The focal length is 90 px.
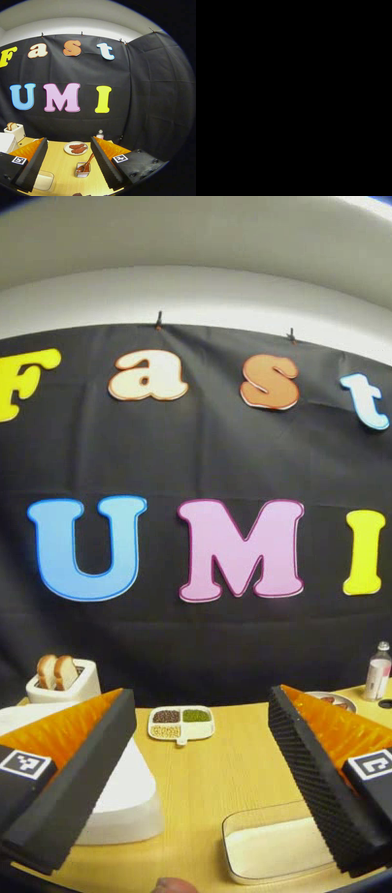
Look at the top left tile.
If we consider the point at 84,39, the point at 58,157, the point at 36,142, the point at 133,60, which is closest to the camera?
the point at 36,142

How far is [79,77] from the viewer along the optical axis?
826 millimetres

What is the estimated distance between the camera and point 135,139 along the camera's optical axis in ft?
2.68

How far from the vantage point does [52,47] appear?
71.9 centimetres

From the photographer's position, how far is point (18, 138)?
0.46 metres

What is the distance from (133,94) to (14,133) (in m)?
1.28

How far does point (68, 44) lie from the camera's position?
0.79 m

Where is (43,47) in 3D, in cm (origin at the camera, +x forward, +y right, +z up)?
(68.3, -54.9, 67.7)

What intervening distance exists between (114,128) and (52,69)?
0.99 metres

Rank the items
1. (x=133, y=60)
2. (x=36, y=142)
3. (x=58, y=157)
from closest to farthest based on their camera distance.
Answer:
(x=36, y=142) → (x=58, y=157) → (x=133, y=60)

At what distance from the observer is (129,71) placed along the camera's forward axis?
3.341 feet

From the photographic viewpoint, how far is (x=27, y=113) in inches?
25.68

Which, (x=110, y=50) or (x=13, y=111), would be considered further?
(x=110, y=50)

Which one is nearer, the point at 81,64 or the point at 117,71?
the point at 81,64

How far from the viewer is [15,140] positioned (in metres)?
0.30

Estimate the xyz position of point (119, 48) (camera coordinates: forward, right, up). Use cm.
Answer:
(101.6, 37.6, 75.0)

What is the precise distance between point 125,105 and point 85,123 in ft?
1.67

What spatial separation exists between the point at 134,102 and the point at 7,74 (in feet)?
4.75

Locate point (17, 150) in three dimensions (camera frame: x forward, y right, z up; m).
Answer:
(0.054, -0.092, -0.079)

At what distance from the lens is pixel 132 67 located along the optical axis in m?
0.99

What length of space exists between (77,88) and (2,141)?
0.80 m

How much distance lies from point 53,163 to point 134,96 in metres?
1.04
